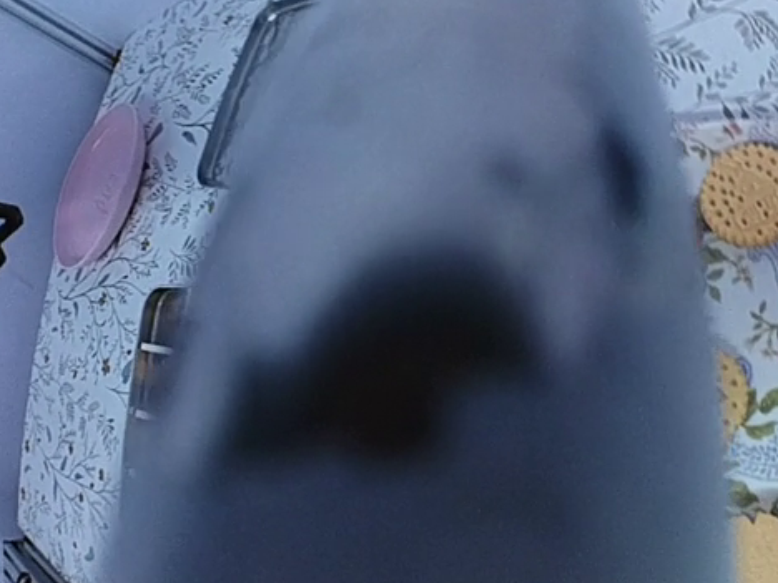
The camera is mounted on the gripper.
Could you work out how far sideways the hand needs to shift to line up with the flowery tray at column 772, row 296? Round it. Right 13 cm
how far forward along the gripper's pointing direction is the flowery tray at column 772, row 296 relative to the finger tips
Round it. 12 cm
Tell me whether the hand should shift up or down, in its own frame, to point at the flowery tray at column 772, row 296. Down
